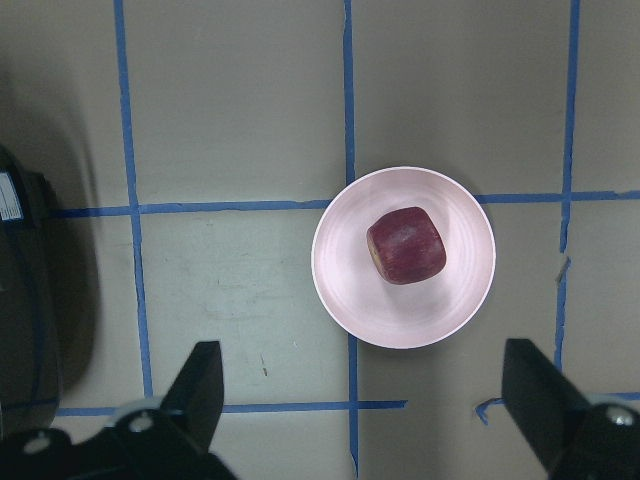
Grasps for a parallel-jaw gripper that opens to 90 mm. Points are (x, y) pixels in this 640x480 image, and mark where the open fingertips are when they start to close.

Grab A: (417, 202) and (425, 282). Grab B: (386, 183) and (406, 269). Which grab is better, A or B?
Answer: A

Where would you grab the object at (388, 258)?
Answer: [[366, 260], [445, 230]]

